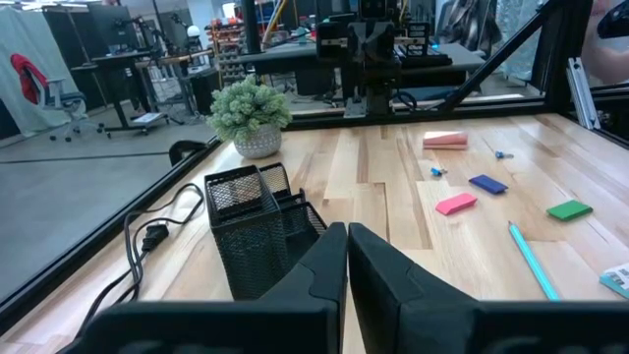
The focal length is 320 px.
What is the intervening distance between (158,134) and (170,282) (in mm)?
3568

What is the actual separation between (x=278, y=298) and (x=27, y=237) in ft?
8.52

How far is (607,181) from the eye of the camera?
16.52 inches

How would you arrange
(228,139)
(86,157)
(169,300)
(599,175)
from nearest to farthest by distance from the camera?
(169,300) < (599,175) < (228,139) < (86,157)

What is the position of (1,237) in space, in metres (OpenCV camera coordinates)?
(-1.953, 0.353, 1.950)

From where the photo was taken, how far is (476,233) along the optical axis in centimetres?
35.9

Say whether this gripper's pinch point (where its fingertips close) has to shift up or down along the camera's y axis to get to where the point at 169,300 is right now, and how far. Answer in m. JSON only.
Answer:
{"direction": "down", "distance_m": 0.099}

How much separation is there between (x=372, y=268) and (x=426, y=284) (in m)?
0.01

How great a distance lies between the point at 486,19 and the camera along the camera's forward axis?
233.1cm

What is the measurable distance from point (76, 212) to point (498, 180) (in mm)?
2557

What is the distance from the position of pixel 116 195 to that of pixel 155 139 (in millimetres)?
1203

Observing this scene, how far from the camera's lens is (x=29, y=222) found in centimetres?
208.6

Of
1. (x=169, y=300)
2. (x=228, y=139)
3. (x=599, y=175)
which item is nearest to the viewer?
(x=169, y=300)

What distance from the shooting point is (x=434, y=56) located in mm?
993

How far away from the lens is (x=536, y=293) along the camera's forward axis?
0.28 m

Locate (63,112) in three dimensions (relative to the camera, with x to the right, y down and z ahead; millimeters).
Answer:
(-3089, -822, 3827)

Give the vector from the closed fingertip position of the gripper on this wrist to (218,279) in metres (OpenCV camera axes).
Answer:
(-0.113, 0.085, 0.221)

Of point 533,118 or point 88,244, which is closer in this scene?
point 88,244

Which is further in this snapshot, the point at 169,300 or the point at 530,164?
the point at 530,164

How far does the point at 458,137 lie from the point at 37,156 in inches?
161.92

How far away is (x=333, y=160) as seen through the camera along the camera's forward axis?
57.7 centimetres

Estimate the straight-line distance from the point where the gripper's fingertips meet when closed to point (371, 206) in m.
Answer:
0.33

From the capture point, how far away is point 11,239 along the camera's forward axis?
192.0 cm

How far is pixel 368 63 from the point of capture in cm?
66.3

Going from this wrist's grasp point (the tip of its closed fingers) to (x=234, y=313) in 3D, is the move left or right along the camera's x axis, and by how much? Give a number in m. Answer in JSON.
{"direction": "left", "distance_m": 0.019}

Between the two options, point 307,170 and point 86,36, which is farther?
point 86,36

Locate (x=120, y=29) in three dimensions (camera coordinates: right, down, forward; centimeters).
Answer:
(-226.4, -173.7, 361.8)
